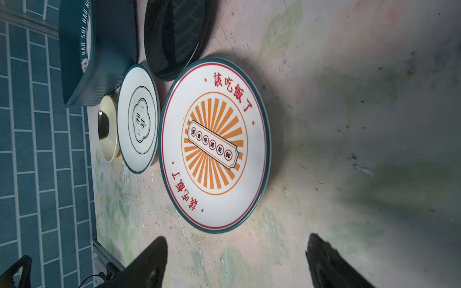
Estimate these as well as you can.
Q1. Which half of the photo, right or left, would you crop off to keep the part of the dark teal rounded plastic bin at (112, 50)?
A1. right

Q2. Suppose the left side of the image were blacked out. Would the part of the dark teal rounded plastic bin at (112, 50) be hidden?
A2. yes

